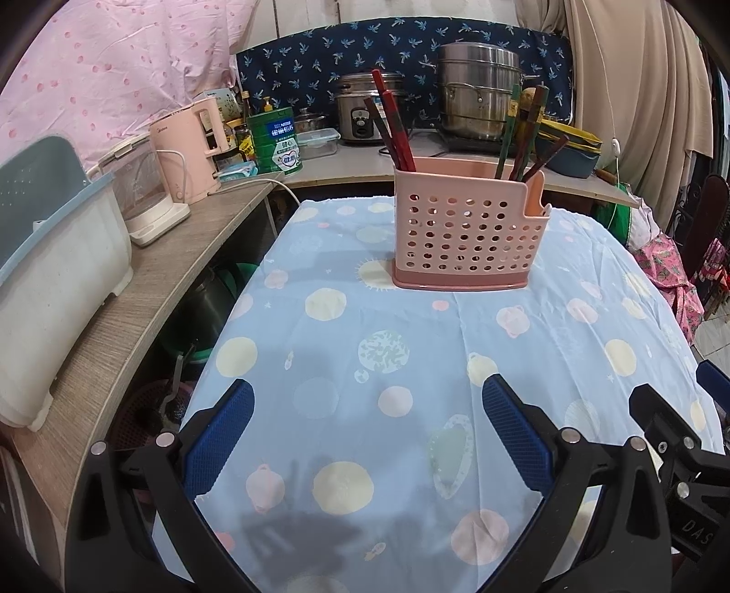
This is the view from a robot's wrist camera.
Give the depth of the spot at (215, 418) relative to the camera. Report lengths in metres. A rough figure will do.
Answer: 0.08 m.
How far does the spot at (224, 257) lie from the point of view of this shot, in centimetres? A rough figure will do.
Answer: 65 cm.
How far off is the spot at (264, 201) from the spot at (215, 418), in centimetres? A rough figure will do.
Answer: 68 cm.
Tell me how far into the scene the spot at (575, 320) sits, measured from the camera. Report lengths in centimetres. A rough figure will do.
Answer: 28 cm.
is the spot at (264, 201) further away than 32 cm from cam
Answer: Yes.
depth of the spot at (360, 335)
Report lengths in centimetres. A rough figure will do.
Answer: 29 cm.
